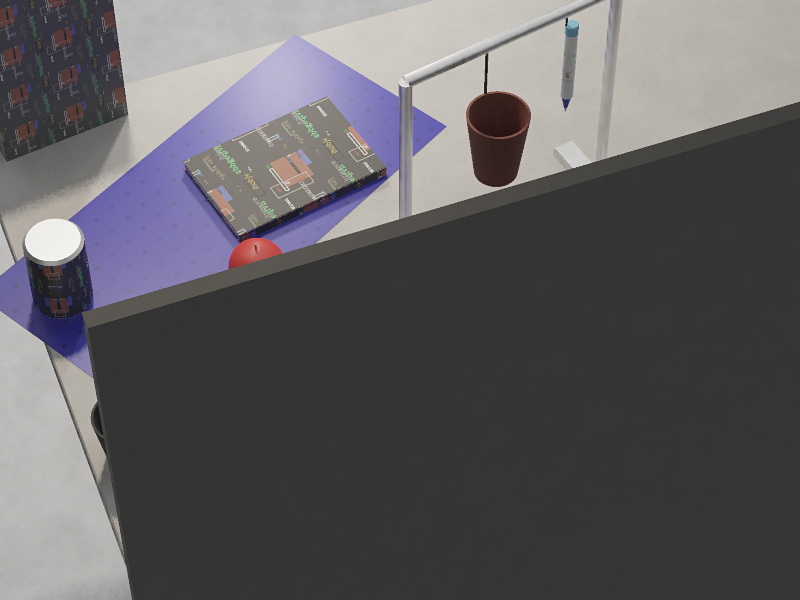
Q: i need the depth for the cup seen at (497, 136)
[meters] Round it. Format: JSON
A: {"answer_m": 2.7}
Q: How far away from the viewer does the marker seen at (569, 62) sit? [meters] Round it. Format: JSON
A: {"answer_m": 2.7}
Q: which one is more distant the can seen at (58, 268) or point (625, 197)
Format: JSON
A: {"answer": "can seen at (58, 268)"}
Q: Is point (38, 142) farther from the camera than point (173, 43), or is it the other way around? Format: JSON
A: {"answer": "point (173, 43)"}
